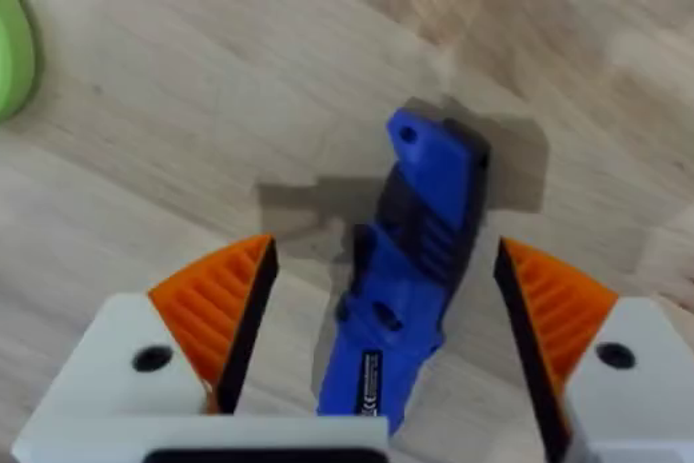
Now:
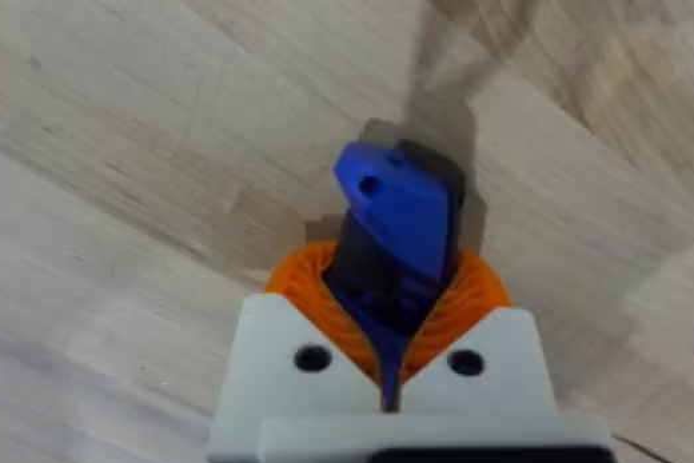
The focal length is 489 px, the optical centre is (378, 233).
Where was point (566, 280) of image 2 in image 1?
[531, 233]
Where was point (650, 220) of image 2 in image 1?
[593, 173]
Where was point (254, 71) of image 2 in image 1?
[258, 80]
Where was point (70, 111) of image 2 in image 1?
[124, 124]
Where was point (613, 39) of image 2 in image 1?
[533, 26]
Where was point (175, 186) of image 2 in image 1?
[205, 177]
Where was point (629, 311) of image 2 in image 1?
[591, 257]
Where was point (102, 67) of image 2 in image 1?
[146, 88]
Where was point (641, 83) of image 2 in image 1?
[562, 59]
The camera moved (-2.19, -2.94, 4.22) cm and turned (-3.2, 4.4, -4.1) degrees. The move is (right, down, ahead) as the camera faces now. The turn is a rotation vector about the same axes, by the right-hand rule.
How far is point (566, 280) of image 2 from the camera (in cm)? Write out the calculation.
In image 1: (531, 233)
Lens distortion: small
With the camera's turn undone = (531, 233) rotated by (3.2, -4.4, 4.1) degrees = (491, 215)
Parallax in x = 491 - 566 = -75 px
Pixels from centre = 491 - 378 = 113 px
Depth = (focal length * move right - pixels from centre * move ahead) / parallax = (489 * (-2.19) - 113 * 4.22) / (-75) = (-1070.91 - 476.86) / (-75) = -1547.77 / (-75) = 20.6 cm
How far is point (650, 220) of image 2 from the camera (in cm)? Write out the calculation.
In image 1: (593, 173)
Lens distortion: small
With the camera's turn undone = (593, 173) rotated by (3.2, -4.4, 4.1) degrees = (556, 161)
Parallax in x = 556 - 650 = -94 px
Pixels from centre = 556 - 378 = 178 px
Depth = (focal length * move right - pixels from centre * move ahead) / parallax = (489 * (-2.19) - 178 * 4.22) / (-94) = (-1070.91 - 751.16) / (-94) = -1822.07 / (-94) = 19.4 cm
